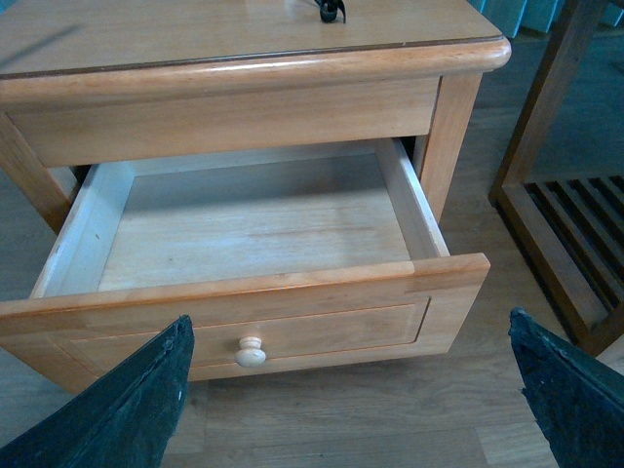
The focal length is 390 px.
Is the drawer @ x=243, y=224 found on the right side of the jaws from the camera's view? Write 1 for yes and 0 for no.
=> 0
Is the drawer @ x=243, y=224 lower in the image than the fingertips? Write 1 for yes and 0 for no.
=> 0.
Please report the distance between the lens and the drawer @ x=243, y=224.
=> Close to 18.6 inches.
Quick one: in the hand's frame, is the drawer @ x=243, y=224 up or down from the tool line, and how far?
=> It's 6.0 inches down.
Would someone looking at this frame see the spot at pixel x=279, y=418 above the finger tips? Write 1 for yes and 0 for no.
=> 0.
